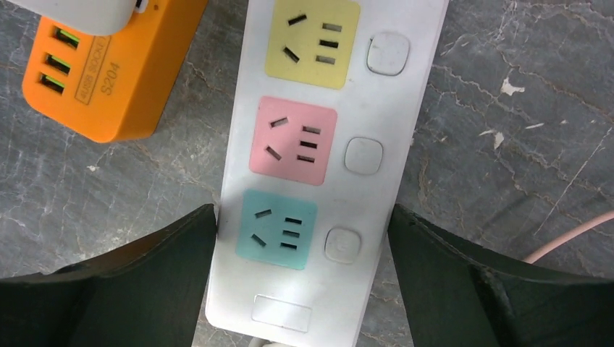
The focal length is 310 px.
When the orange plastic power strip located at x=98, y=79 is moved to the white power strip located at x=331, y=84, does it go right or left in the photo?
Right.
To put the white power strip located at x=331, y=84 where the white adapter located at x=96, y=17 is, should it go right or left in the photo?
Left.
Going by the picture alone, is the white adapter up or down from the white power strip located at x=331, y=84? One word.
Up.
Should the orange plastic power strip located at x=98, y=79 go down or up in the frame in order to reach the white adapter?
Up.
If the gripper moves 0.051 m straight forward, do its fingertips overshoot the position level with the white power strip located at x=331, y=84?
Yes.
